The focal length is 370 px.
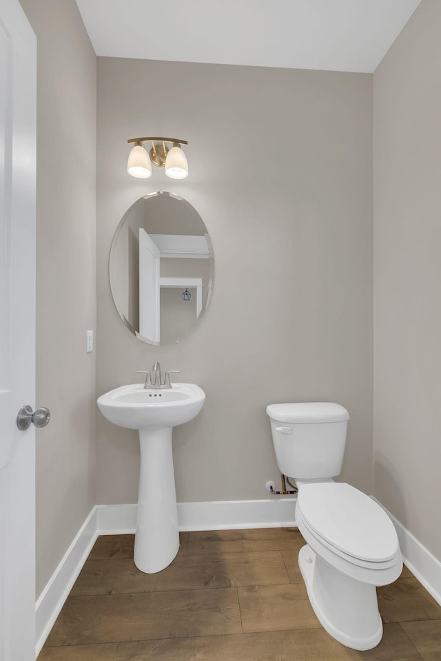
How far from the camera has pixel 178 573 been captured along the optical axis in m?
1.67

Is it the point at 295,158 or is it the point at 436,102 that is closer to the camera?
the point at 436,102

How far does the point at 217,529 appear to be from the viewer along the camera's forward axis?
202 cm

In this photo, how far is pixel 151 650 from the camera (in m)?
1.27

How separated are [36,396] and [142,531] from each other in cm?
88

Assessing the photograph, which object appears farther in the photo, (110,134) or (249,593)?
(110,134)

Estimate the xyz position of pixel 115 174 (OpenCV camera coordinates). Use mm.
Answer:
(-570, -846, 1988)

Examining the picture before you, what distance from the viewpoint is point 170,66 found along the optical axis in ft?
6.57

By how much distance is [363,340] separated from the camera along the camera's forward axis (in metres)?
2.11

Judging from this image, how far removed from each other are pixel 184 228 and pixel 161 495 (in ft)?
4.49

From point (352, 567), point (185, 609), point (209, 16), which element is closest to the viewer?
point (352, 567)

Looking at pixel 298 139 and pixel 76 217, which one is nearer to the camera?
pixel 76 217

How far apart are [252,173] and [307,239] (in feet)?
1.57

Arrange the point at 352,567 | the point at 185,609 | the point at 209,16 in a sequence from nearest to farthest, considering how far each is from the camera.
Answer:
the point at 352,567
the point at 185,609
the point at 209,16

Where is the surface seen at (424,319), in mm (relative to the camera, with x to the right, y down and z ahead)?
(912, -48, 1644)

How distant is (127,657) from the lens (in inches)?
49.0

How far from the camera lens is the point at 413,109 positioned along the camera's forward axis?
5.63 ft

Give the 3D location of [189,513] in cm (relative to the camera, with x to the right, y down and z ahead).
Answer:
(-17, 101, 203)

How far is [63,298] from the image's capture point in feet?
4.98

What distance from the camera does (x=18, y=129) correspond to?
895 millimetres

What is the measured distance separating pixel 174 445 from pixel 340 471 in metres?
0.89

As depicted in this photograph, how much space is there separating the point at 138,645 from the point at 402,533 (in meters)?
1.29

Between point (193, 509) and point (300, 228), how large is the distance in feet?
5.48
